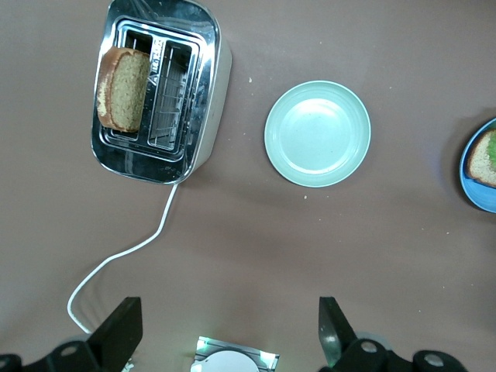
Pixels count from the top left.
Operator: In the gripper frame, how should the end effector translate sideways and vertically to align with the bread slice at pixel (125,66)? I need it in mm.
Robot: left by 144 mm; up by 195 mm
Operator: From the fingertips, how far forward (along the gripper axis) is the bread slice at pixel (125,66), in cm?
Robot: ~22.0 cm
